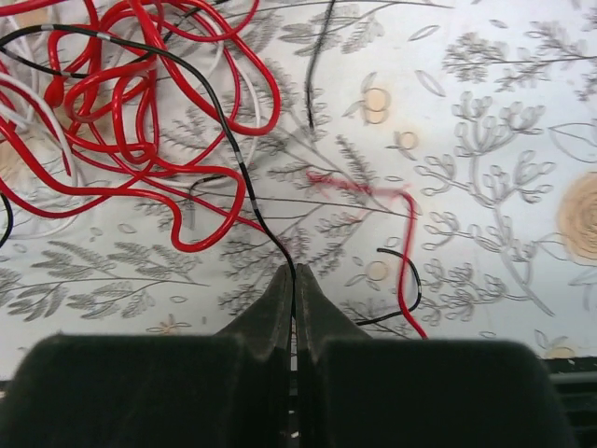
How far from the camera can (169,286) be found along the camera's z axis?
158 mm

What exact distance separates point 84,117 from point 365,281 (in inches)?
5.11

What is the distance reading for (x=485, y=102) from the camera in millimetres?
142

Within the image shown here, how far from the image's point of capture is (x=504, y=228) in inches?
5.98

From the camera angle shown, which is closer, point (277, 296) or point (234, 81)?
point (277, 296)

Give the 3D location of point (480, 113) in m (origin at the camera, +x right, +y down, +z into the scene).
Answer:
(0.071, -0.045, 0.143)

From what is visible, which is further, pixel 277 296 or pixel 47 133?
pixel 47 133

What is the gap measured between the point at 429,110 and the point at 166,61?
0.101 meters

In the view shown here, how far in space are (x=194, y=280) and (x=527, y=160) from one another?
146mm

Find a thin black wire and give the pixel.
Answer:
[247, 184]

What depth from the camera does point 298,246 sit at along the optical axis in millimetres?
154

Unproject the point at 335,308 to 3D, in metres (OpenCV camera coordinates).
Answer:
(0.010, 0.021, 0.098)

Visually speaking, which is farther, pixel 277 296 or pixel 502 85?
pixel 502 85

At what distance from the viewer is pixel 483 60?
13.9 cm

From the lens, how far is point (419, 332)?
0.529 ft

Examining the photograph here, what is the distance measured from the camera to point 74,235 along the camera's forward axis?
0.153 m

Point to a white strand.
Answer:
(256, 107)

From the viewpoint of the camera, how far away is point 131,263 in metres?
0.156
